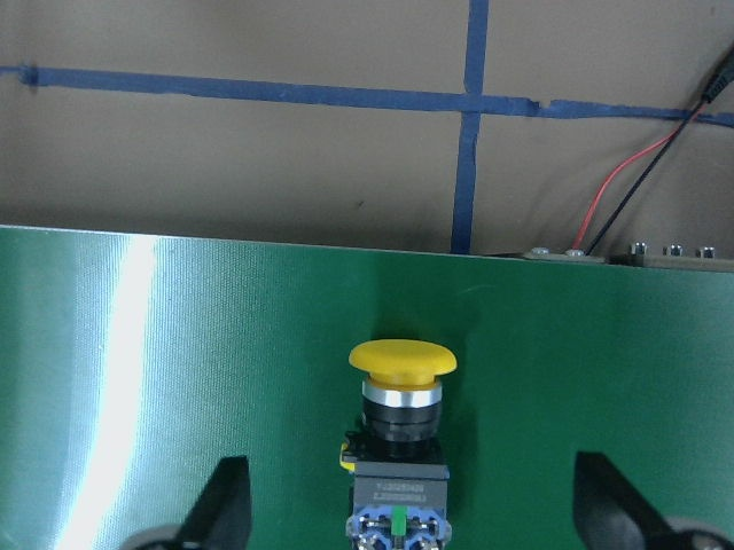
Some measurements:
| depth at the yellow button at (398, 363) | 19.4 centimetres. |
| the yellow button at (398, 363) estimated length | 3.9 centimetres. |
